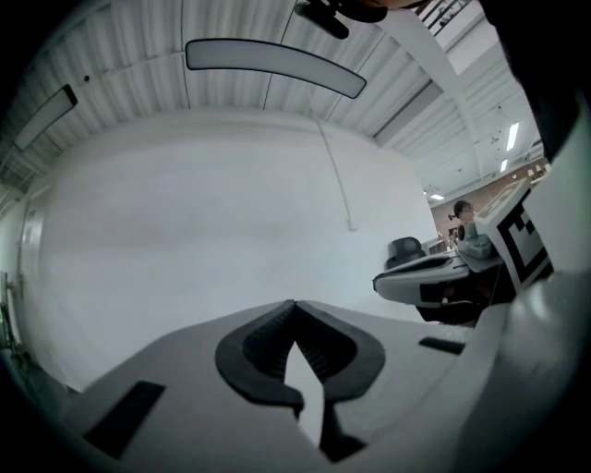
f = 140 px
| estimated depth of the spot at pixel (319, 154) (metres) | 1.18 |
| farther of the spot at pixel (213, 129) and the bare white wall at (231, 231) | spot at pixel (213, 129) |
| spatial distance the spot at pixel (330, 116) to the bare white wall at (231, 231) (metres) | 1.74 |
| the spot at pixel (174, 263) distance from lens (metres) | 0.59 |
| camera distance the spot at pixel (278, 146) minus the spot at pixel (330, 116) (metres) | -0.33 |
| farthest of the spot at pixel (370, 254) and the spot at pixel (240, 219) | spot at pixel (370, 254) |
